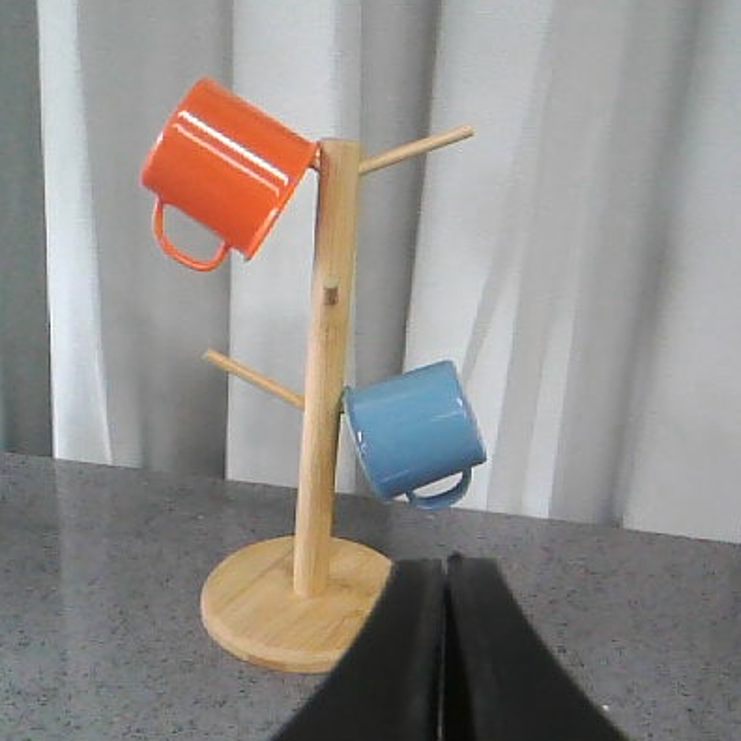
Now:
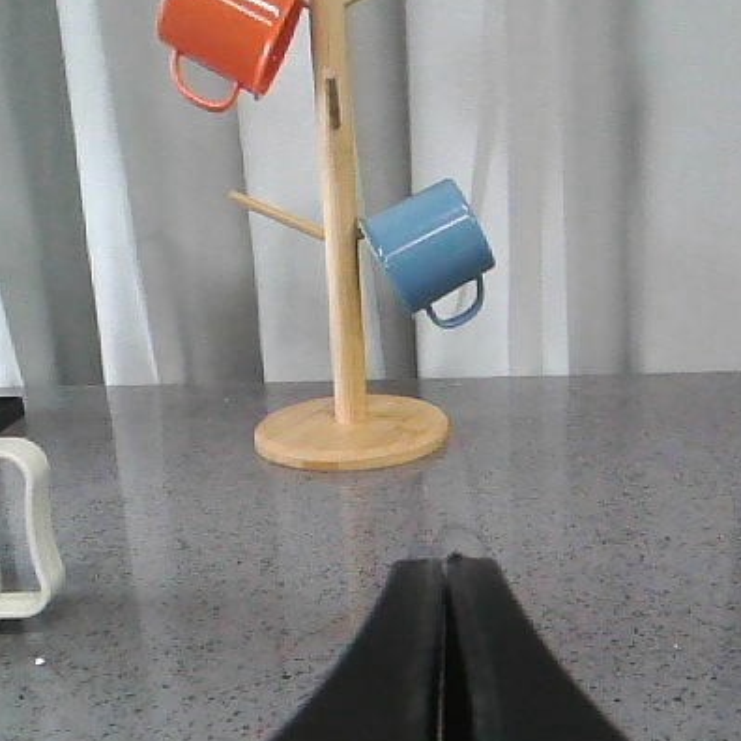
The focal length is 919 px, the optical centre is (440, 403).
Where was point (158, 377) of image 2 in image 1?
[111, 457]
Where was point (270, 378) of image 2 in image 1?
[232, 476]
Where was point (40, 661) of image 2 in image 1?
out of view
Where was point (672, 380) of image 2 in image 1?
[655, 547]
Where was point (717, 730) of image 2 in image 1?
out of view
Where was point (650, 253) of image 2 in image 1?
[653, 412]
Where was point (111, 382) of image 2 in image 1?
[60, 454]
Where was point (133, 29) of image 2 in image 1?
[121, 98]
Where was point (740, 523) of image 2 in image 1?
out of view
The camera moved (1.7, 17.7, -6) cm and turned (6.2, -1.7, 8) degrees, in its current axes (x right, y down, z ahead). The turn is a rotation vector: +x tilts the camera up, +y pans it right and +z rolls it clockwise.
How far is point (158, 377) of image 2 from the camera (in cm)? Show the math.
Same point in image 1: (111, 457)
Lens distortion: small
Corrected for the turn = (111, 457) rotated by (-6.2, 1.7, -8) degrees = (154, 600)
Shift in y = 600 − 377 = 223 px
Pixels from centre = 600 − 403 = 197 px
Depth = (focal length × move down − pixels from centre × move ahead) / shift = (919 × 17.7 − 197 × (-6)) / 223 = (16266.3 − (-1182)) / 223 = 17448.3 / 223 = 78.2 cm
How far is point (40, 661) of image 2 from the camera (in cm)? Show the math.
Same point in image 1: out of view, so can't triangulate
Estimated depth ≈ 37.8 cm
